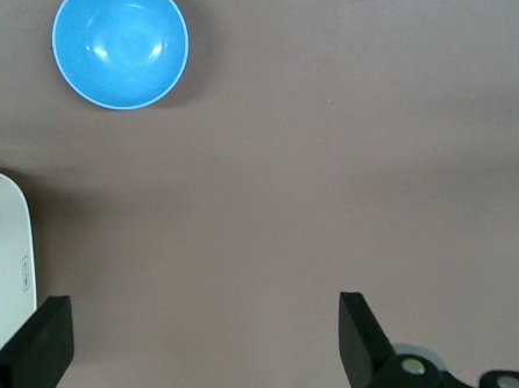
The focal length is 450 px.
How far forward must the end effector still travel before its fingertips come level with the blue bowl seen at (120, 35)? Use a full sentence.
Along the tool axis, the blue bowl sits beyond the tool tip by 345 mm.
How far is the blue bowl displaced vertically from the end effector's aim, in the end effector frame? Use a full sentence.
The up/down offset of the blue bowl from the tool axis, in the end effector's frame, is 140 mm up.
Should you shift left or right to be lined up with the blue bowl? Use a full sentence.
Aligning the TCP with the blue bowl requires a shift to the left.
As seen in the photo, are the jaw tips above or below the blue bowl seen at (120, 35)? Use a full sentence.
In the photo, the jaw tips are below the blue bowl seen at (120, 35).
